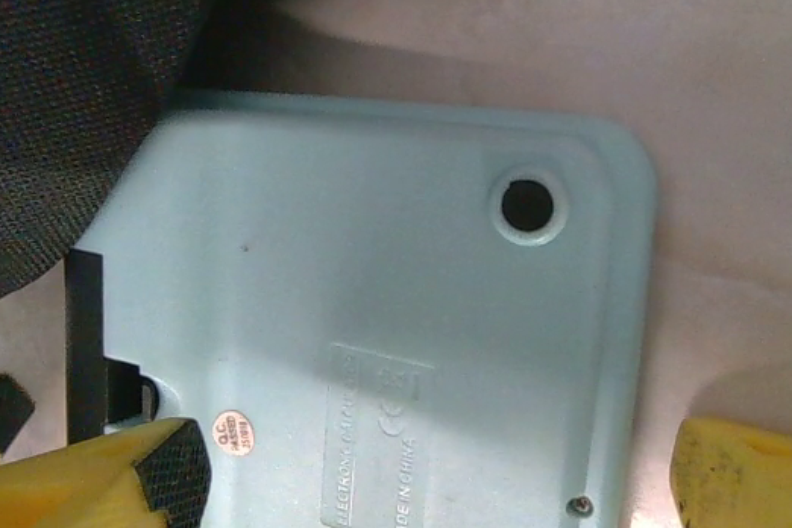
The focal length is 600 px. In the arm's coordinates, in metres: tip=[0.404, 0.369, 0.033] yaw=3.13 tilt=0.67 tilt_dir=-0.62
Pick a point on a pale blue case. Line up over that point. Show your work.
Pale blue case: pixel (392, 292)
Spot straight below the gripper: (453, 438)
Error right in the picture ≈ -0.010 m
Error up in the picture ≈ 0.024 m
Picture right, in the arm's axes = (cos(yaw), sin(yaw)) = (cos(3.13), sin(3.13)) = (-1.000, 0.012)
Picture up, in the arm's axes = (-sin(yaw), cos(yaw)) = (-0.012, -1.000)
Move = error right × picture right + error up × picture up = -0.010 × (-1.000, 0.012) + 0.024 × (-0.012, -1.000) = (0.010, -0.024) m
New position = tip + move = (0.404, 0.369) + (0.010, -0.024) = (0.414, 0.345) m
Length of the move = √(0.010² + (-0.024)²) = 0.026 m
Already lined up (within 0.02 m)? 0.026 ≥ 0.02, so no
